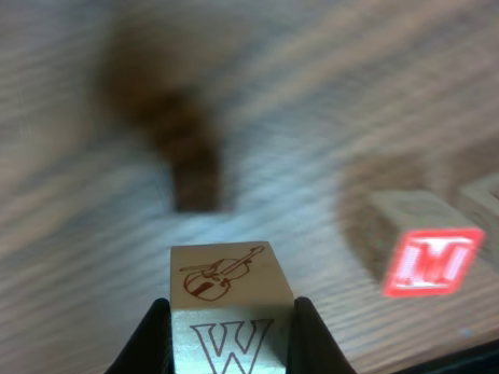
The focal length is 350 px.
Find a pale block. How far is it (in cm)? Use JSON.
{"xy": [424, 240], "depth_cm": 12.0}
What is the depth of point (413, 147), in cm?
13.6
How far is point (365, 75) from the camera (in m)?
0.120
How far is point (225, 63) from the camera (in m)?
0.113
